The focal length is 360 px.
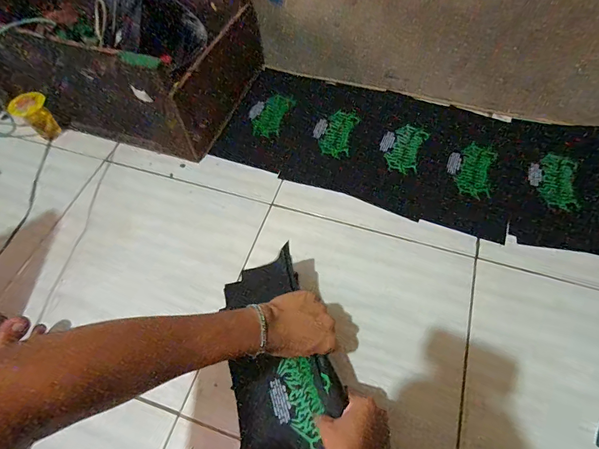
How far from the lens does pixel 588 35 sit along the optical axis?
69.7 centimetres

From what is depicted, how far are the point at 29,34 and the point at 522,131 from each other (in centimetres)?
101.5

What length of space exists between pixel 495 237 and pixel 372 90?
1.483 ft

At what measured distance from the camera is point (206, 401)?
21.85 inches

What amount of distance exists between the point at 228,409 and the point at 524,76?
0.861 metres

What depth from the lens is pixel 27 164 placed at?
2.775ft

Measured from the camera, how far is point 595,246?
66.6 centimetres

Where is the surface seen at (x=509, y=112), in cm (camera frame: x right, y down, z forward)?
(47.1, -25.2, 81.2)

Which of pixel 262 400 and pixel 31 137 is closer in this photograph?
pixel 262 400

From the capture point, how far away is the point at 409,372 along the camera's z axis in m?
0.568

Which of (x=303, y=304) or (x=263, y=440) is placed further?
(x=263, y=440)

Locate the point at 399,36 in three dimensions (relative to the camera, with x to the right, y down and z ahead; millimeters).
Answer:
(224, -423, 814)

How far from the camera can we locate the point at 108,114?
83.2cm

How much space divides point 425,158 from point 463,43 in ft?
0.861

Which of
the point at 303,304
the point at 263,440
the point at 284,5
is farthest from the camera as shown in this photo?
the point at 284,5

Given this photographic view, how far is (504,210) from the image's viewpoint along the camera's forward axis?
2.327 feet

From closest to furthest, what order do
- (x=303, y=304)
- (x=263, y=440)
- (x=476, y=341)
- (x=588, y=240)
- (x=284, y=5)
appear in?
(x=303, y=304), (x=263, y=440), (x=476, y=341), (x=588, y=240), (x=284, y=5)

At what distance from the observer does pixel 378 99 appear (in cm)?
86.5

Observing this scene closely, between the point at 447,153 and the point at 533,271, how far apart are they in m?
0.289

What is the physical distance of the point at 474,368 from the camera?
56.2cm

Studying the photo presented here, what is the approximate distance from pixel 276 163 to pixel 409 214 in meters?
0.296

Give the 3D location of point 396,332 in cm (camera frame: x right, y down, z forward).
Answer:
(16.1, 17.8, 60.0)

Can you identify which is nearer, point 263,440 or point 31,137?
point 263,440
